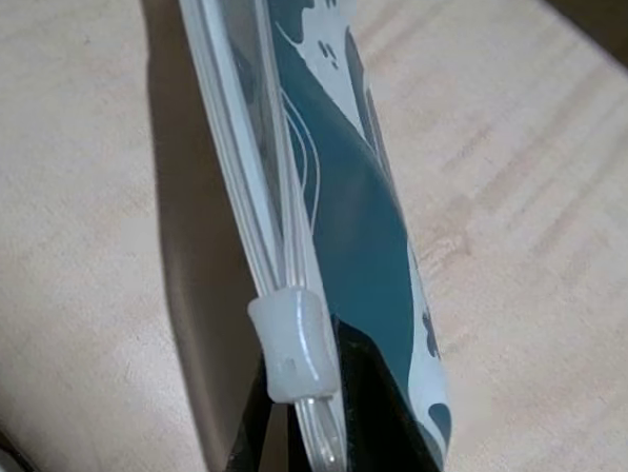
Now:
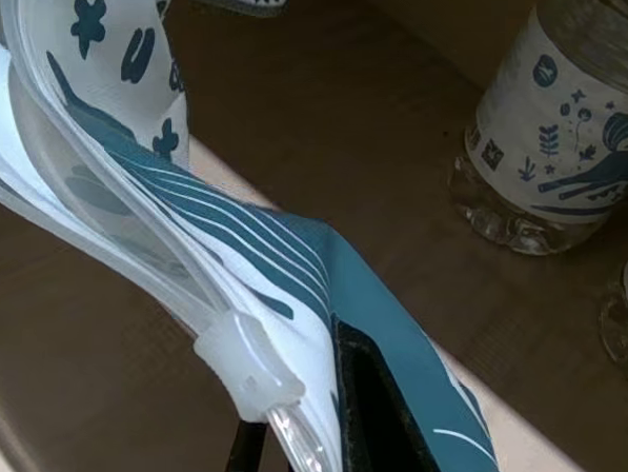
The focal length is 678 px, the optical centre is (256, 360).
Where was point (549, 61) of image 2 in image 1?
out of view
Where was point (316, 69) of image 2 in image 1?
out of view
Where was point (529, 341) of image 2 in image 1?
out of view
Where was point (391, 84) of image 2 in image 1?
out of view
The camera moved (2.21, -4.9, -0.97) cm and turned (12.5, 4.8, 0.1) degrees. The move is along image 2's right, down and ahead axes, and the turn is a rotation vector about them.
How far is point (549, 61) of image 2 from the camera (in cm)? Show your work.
Same point in image 1: out of view, so can't triangulate
Estimated depth ≈ 22.8 cm
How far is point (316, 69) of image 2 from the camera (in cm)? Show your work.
Same point in image 1: out of view, so can't triangulate
Estimated depth ≈ 33.0 cm
